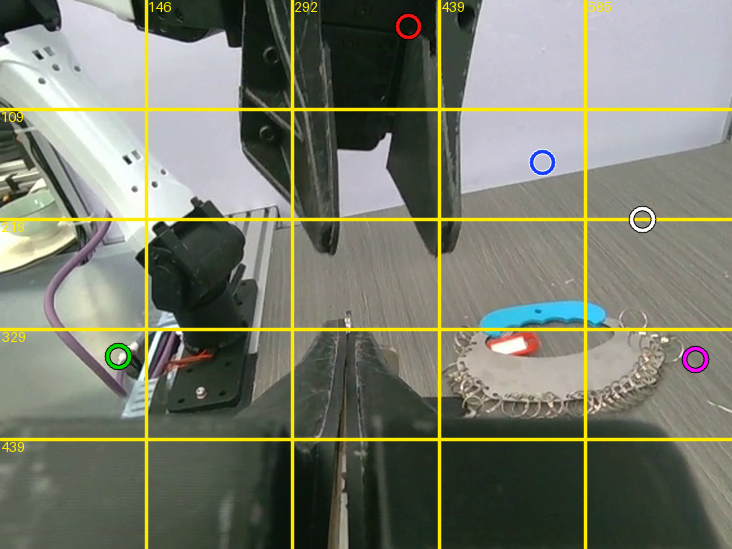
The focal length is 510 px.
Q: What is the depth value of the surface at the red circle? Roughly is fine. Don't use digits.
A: nineteen centimetres
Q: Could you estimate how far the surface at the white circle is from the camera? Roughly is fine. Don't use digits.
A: sixty centimetres
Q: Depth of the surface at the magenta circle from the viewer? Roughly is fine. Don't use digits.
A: forty-two centimetres
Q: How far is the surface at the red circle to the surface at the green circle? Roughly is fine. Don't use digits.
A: forty-nine centimetres
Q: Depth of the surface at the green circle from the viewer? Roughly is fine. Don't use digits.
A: fifty-four centimetres
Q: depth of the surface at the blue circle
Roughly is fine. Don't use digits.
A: seventy-nine centimetres
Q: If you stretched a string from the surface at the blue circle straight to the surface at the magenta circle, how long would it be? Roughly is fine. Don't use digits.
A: forty-five centimetres
